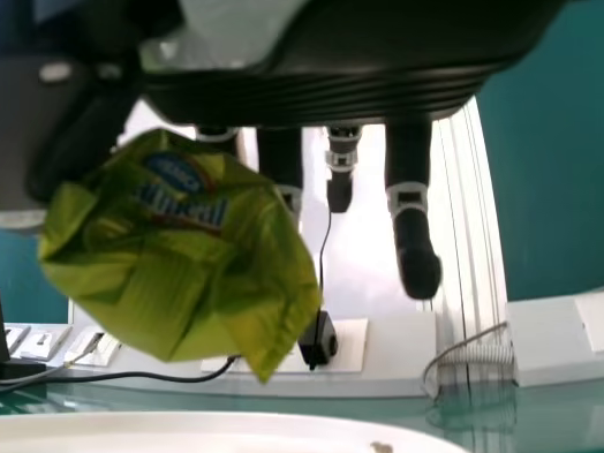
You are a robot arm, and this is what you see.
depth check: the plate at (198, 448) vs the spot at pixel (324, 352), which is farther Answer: the spot at pixel (324, 352)
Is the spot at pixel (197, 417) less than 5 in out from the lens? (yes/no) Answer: no
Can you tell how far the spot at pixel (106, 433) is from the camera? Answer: 260 mm
